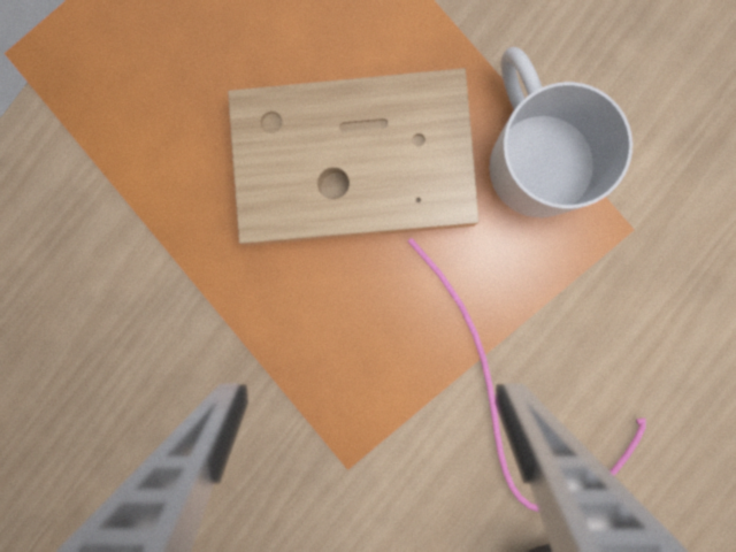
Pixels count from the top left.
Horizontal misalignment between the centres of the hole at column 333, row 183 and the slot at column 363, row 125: 5 cm
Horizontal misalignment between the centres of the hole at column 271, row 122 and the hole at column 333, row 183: 6 cm
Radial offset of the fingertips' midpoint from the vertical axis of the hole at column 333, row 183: 10 cm
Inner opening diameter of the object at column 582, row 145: 8 cm
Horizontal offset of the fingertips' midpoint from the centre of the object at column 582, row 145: 16 cm
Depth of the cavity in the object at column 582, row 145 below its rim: 6 cm
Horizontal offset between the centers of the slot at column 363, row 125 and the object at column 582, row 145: 13 cm
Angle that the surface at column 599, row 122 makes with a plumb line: 2°
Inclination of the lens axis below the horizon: 87°
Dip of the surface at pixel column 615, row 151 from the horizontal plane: 88°
